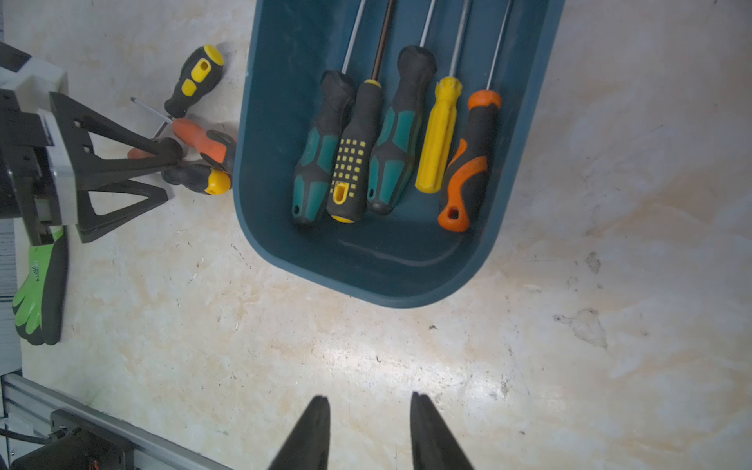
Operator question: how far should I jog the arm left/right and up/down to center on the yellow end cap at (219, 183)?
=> left 14.3 centimeters, then up 2.9 centimeters
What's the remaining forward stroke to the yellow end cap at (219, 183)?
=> approximately 18.1 centimeters
